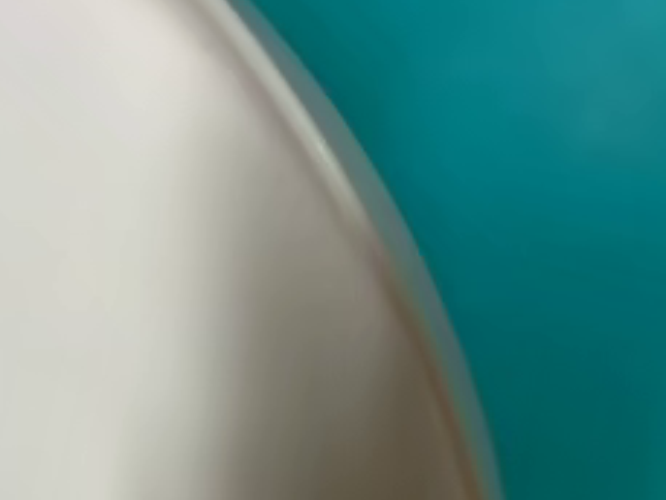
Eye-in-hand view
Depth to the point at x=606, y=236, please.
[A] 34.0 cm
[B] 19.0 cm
[B] 19.0 cm
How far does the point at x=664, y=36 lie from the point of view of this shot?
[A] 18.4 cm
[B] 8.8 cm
[A] 18.4 cm
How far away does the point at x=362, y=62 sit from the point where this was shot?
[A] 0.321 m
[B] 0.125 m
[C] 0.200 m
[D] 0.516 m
[C] 0.200 m
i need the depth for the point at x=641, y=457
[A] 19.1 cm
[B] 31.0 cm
[A] 19.1 cm
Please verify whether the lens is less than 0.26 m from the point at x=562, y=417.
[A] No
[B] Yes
[B] Yes
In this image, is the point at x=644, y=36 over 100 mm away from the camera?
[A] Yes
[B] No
[A] Yes
